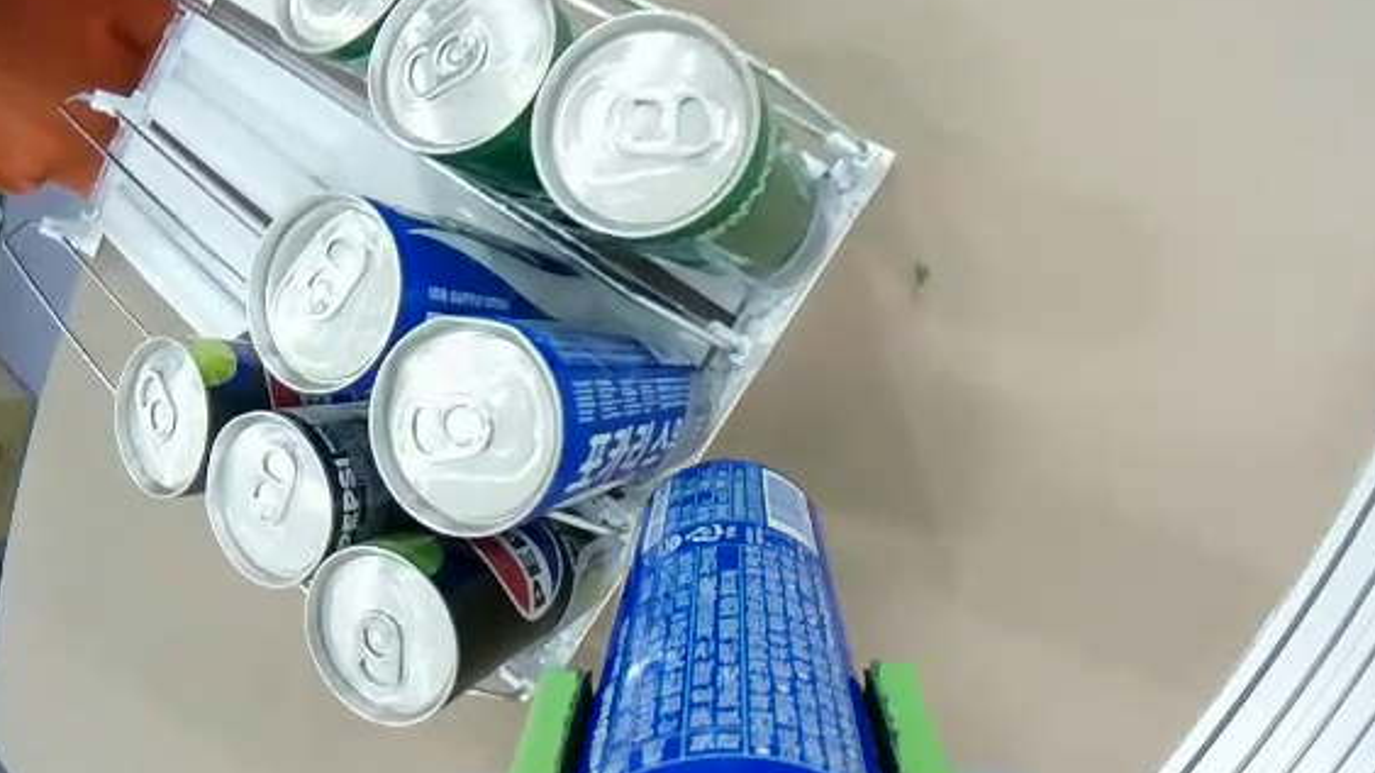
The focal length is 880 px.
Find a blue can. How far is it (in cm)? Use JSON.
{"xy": [503, 418], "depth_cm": 19.8}
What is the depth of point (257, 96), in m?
0.362
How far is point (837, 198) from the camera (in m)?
0.307
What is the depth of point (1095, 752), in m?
0.309
